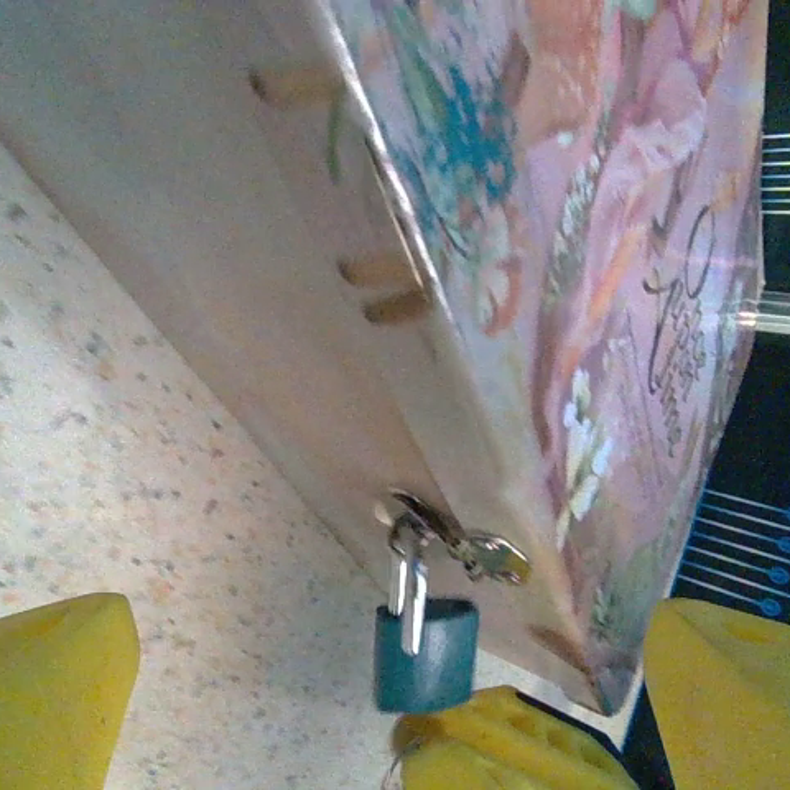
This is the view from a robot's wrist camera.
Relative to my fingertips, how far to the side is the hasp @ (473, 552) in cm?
1.7 centimetres right
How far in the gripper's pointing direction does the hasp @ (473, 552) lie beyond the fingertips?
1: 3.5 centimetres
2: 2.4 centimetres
1
